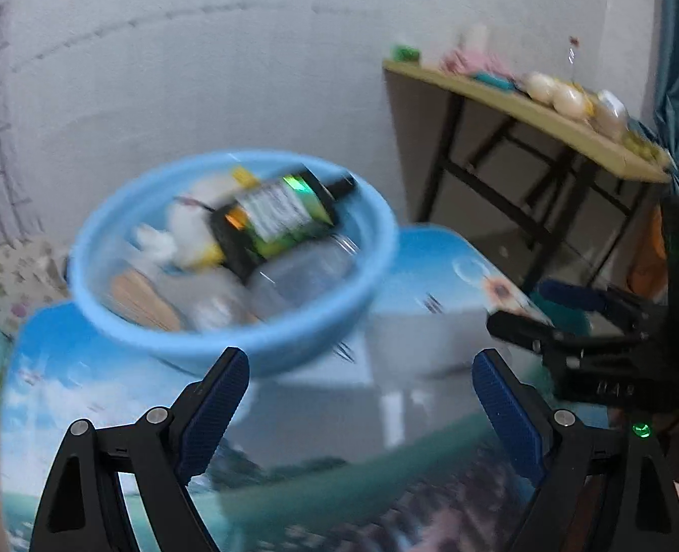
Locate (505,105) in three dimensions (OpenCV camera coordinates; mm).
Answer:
(255, -265, 377)

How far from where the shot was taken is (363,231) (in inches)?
9.96

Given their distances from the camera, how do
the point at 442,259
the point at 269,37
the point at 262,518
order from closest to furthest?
the point at 262,518
the point at 442,259
the point at 269,37

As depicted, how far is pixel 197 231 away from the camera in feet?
0.758

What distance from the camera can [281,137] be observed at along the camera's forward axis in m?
0.657

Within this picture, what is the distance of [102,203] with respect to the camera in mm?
548

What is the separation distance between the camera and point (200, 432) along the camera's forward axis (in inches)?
2.85

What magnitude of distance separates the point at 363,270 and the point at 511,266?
4.410ft

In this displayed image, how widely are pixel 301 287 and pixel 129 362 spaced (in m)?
0.174

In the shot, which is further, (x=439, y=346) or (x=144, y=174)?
(x=144, y=174)

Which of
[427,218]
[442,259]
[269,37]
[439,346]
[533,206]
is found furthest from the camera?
[427,218]

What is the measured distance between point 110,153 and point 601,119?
3.599 ft

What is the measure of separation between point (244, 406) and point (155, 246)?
0.159 m

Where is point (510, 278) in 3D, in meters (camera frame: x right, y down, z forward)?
(0.750, 0.016, 1.215)

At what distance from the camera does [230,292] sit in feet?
0.575

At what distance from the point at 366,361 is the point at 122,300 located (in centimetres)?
18.9

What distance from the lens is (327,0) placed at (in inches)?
18.12

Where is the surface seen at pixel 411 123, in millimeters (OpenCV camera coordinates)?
(195, -420, 763)

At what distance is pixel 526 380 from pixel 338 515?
7.72 inches

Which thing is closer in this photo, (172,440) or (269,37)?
(172,440)

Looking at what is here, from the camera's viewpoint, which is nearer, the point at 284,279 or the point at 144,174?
the point at 284,279

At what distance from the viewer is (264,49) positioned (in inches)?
19.65

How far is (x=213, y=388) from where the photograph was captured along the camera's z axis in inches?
3.39
